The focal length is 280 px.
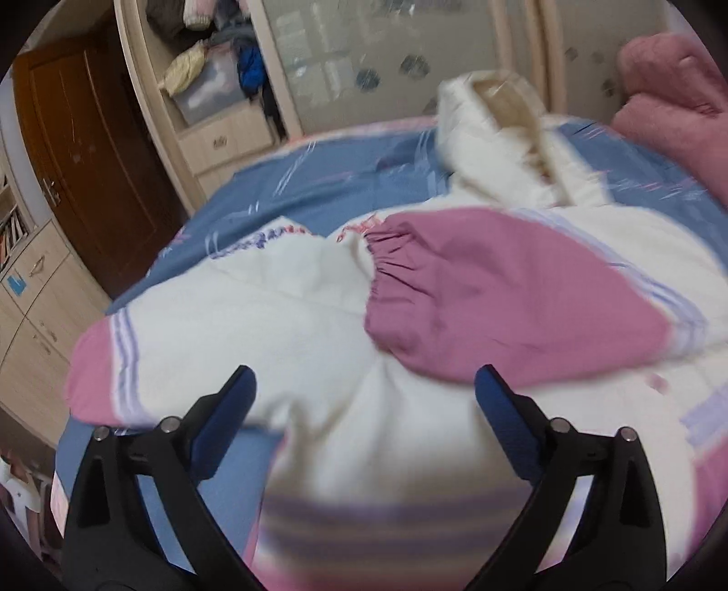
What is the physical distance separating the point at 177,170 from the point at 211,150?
0.183 meters

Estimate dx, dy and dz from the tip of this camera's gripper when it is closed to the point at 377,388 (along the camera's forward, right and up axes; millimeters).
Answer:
(26, 8, -23)

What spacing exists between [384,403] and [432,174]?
33.5 cm

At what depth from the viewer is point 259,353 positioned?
0.168 m

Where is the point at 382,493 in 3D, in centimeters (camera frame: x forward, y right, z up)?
(12.1, 1.0, -10.9)

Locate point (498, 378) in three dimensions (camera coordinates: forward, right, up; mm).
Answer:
(98, 53, -36)

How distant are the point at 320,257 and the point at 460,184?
19.9 centimetres

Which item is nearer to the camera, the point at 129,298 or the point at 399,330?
the point at 399,330

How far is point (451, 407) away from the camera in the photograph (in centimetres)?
14.9

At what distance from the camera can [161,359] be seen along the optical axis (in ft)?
0.616

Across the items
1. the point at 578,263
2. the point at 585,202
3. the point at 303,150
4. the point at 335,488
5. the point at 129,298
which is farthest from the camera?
the point at 303,150

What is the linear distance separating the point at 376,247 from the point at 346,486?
16.2cm

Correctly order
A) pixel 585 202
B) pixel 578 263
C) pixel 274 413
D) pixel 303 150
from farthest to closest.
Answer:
pixel 303 150, pixel 585 202, pixel 578 263, pixel 274 413

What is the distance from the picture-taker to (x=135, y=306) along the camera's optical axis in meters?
0.268

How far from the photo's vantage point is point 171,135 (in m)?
0.875

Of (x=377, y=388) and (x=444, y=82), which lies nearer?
(x=377, y=388)

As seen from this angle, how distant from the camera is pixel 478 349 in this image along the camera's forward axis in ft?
0.531

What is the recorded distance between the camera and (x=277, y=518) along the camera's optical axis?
107mm

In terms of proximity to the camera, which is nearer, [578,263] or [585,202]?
[578,263]

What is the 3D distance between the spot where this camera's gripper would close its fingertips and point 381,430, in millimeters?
46

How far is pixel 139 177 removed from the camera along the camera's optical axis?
4.626 ft

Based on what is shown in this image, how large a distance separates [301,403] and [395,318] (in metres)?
0.074

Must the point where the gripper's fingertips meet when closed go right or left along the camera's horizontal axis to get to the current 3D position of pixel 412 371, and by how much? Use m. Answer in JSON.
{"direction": "right", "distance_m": 0.030}

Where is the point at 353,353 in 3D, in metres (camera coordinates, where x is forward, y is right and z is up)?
(0.169, -0.006, -0.040)

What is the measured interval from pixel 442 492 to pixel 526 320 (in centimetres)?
12.2

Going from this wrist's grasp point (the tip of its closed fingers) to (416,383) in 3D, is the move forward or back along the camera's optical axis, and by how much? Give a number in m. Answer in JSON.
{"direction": "forward", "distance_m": 0.032}

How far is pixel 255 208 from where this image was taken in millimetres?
439
